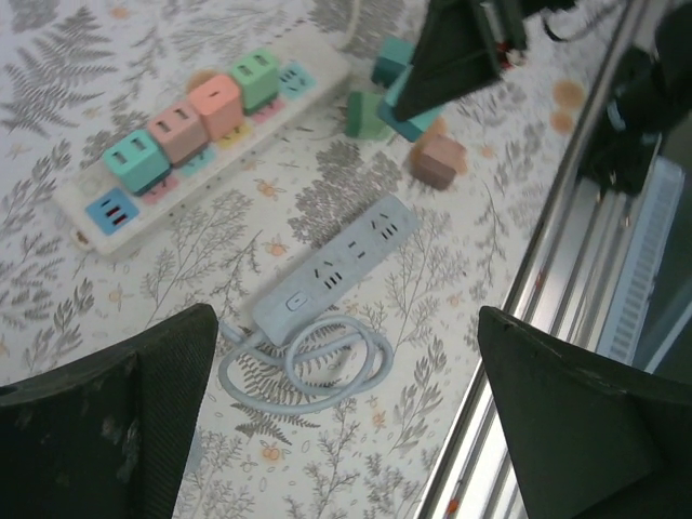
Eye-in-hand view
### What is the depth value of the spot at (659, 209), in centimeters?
46.5 cm

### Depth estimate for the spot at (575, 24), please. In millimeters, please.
524 mm

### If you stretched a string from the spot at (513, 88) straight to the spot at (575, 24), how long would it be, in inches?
5.5 in

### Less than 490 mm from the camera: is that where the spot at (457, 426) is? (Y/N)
Y

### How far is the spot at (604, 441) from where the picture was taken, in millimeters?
75 mm

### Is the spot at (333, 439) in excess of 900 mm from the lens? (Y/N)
N

